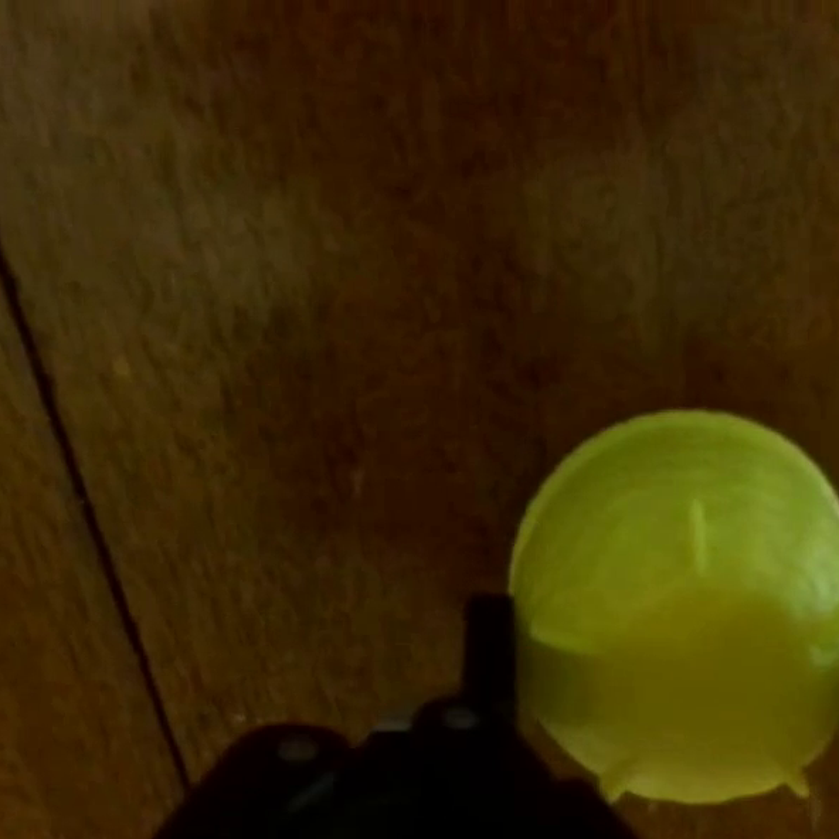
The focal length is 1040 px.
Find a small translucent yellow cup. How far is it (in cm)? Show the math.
Pixel: (690, 593)
Edge pixels: (676, 412), (707, 802)
Size in the image = sqrt((707 - 676)^2 + (802 - 412)^2) = 391 px
True size ≈ 5.6 cm
Depth = focal length * true size / size in the image = 1040 * 5.6 / 391 = 14.9 cm
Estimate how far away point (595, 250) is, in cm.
16.2
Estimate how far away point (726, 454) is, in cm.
14.7
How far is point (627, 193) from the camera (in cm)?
15.9
